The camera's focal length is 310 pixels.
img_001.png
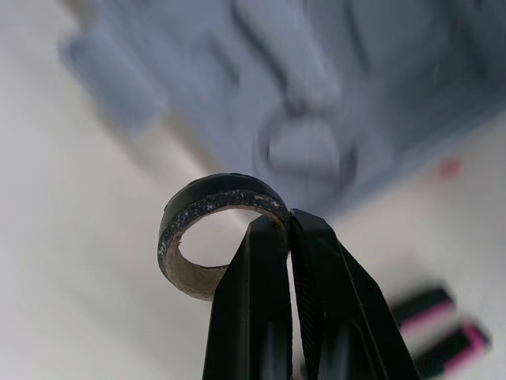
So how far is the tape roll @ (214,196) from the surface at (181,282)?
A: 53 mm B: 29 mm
B
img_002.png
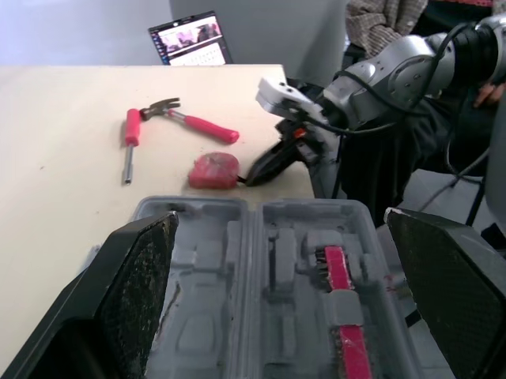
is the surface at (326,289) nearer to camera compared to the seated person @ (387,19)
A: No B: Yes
B
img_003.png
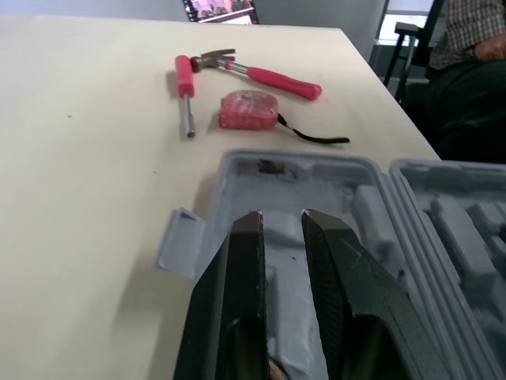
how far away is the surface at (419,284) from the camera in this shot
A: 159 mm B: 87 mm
A
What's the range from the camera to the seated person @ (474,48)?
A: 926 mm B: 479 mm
A
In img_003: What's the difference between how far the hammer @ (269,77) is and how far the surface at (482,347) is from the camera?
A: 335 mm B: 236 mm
B
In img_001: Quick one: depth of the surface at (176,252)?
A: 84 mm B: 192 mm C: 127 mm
A
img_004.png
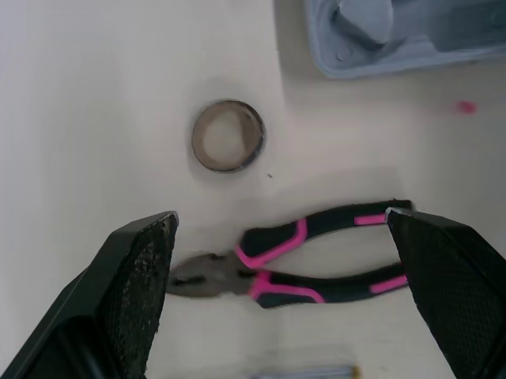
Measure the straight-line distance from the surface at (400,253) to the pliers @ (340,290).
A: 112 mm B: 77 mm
B
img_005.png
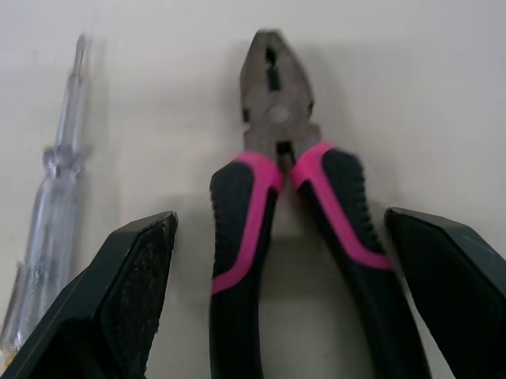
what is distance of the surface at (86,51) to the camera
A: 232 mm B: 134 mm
B
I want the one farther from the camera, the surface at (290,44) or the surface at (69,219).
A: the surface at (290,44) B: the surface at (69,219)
A
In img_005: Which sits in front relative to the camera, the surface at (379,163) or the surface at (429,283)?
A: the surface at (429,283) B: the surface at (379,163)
A
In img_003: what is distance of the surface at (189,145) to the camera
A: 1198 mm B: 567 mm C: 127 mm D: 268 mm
D
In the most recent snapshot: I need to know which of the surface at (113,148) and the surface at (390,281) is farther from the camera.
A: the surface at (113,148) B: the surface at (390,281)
A
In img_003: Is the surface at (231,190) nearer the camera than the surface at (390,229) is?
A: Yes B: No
B
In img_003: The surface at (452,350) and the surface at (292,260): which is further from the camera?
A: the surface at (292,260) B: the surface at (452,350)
A
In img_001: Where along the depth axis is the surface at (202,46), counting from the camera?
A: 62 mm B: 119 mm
B
